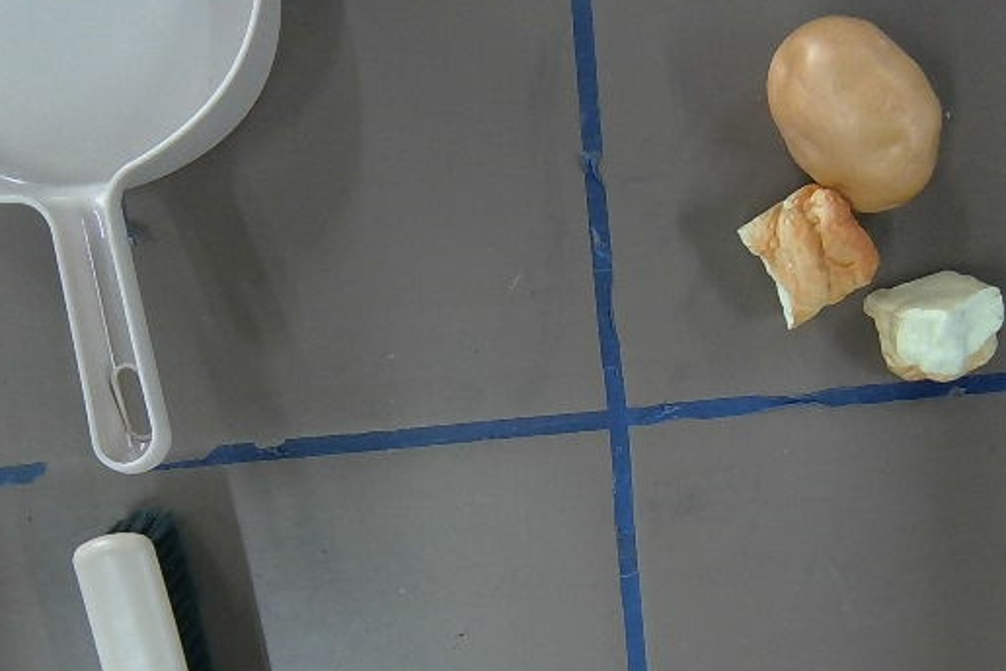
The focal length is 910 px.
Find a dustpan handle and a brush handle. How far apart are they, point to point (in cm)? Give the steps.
Dustpan handle: pixel (123, 396), depth: about 41.2 cm
Brush handle: pixel (117, 568), depth: about 43.6 cm
Offset across the image: about 8.3 cm
Depth offset = 43.6 - 41.2 = 2.4 cm
Straight-line distance = sqrt(offset across the image^2 + depth offset^2) = sqrt(8.3^2 + 2.4^2) = 8.6 cm
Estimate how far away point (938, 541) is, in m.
0.489
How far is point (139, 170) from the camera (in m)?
0.406
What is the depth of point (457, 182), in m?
0.457
